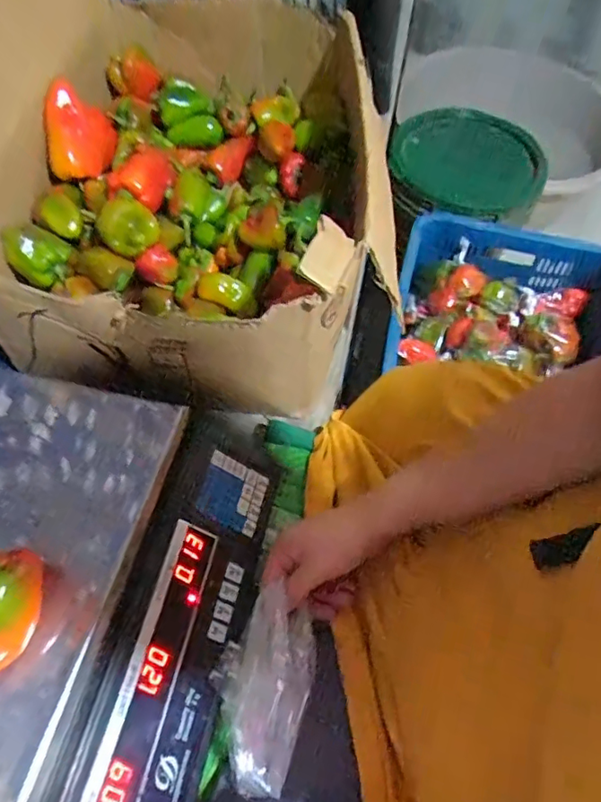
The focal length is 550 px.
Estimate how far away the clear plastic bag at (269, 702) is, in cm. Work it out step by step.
Endpoints: (285, 589), (233, 781)
Real size ≈ 14.8 cm
Size in pixels = sqrt((285 - 233)^2 + (781 - 589)^2) = 199 px
Distance = focal length * real size / size in pixels = 550 * 14.8 / 199 = 40.9 cm
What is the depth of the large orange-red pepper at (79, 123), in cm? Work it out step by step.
Endpoints: (63, 78), (63, 181)
Real size ≈ 11.8 cm
Size in pixels = 181 - 78 = 103 px
Distance = focal length * real size / size in pixels = 550 * 11.8 / 103 = 63.0 cm
